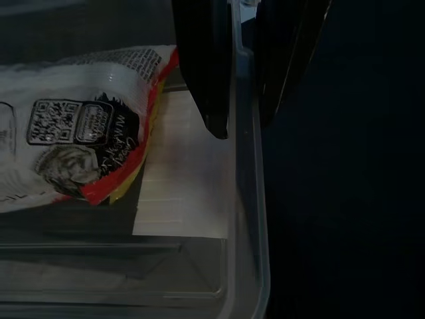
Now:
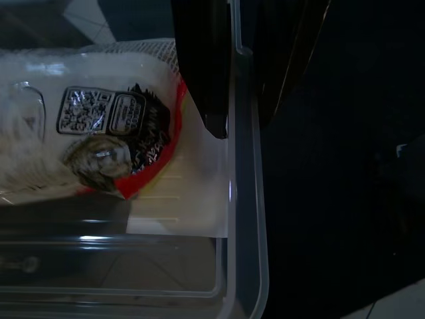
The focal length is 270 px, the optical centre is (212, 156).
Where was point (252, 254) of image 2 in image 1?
on the gripper
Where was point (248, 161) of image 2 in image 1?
on the gripper
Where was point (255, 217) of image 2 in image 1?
on the gripper
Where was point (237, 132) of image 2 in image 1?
on the gripper
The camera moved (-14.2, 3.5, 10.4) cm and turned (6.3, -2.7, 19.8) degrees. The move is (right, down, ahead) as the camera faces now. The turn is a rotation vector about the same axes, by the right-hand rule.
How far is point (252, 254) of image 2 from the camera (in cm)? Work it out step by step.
Same point in image 1: it moves with the camera, so can't triangulate
Estimated depth ≈ 7.7 cm
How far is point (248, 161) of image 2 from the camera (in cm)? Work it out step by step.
Same point in image 1: it moves with the camera, so can't triangulate
Estimated depth ≈ 7.9 cm
